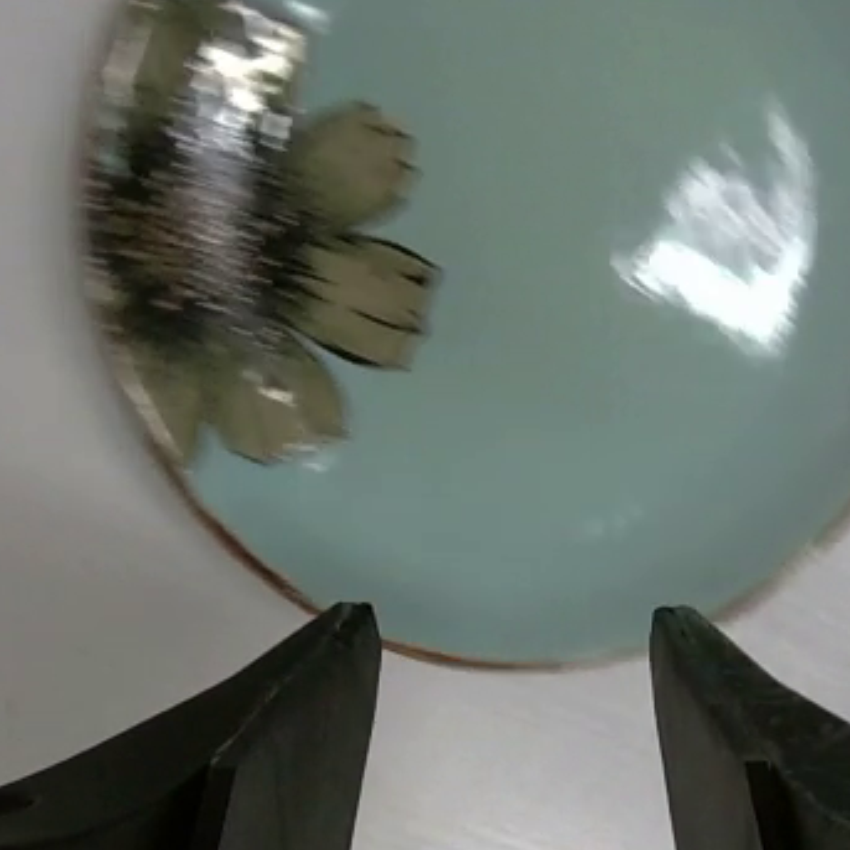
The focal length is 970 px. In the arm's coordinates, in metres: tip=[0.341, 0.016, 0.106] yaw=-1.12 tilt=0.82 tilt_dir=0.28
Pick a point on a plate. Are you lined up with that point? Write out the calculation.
Plate: at (521, 236)
Where the gripper would land if lowered straight down: (462, 556)
Error right in the picture ≈ 0.015 m
Error up in the picture ≈ 0.075 m
Picture right, in the arm's axes = (cos(yaw), sin(yaw)) = (cos(-1.12), sin(-1.12)) = (0.436, -0.900)
Picture up, in the arm's axes = (-sin(yaw), cos(yaw)) = (0.900, 0.436)
Move = error right * picture right + error up * picture up = 0.015 * (0.436, -0.900) + 0.075 * (0.900, 0.436) = (0.074, 0.019) m
Target = tip + move = (0.341, 0.016) + (0.074, 0.019) = (0.415, 0.035) m
Distance to move = sqrt(0.074^2 + 0.019^2) = 0.076 m
Lined up (within 0.02 m)? 0.076 >= 0.02, so no
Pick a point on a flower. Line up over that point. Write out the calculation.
Flower: at (234, 261)
Where the gripper would land if lowered straight down: (462, 556)
Error right in the picture ≈ -0.051 m
Error up in the picture ≈ 0.068 m
Picture right, in the arm's axes = (cos(yaw), sin(yaw)) = (cos(-1.12), sin(-1.12)) = (0.436, -0.900)
Picture up, in the arm's axes = (-sin(yaw), cos(yaw)) = (0.900, 0.436)
Move = error right * picture right + error up * picture up = -0.051 * (0.436, -0.900) + 0.068 * (0.900, 0.436) = (0.039, 0.076) m
Target = tip + move = (0.341, 0.016) + (0.039, 0.076) = (0.380, 0.092) m
Distance to move = sqrt(0.039^2 + 0.076^2) = 0.085 m
Lined up before moving (within 0.02 m)? 0.085 >= 0.02, so no
